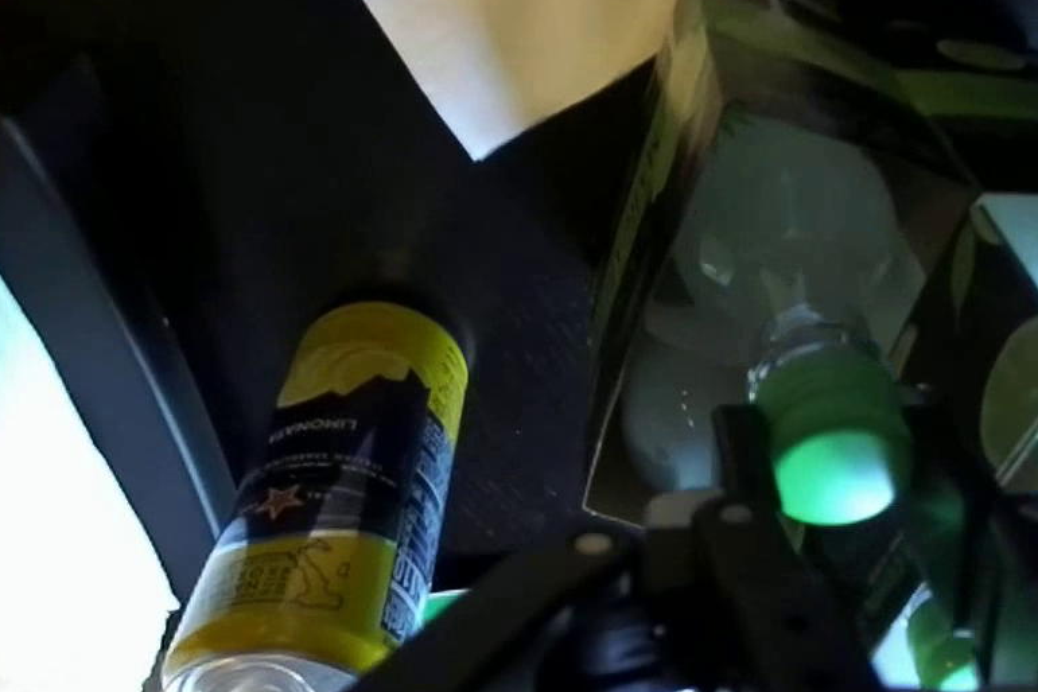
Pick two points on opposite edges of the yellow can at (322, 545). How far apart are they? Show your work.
True size ≈ 5.4 cm
Endpoints: (236, 508), (430, 592)
Apparent size = sqrt((430 - 236)^2 + (592 - 508)^2) = 211 px
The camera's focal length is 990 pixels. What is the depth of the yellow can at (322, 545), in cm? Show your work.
Distance = focal length * true size / apparent size = 990 * 5.4 / 211 = 25.3 cm
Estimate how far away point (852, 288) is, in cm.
18.6
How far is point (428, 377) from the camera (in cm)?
30.8
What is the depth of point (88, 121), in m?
0.275
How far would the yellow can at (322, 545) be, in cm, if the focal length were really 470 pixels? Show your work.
Distance = focal length * true size / apparent size = 470 * 5.4 / 211 = 12.0 cm
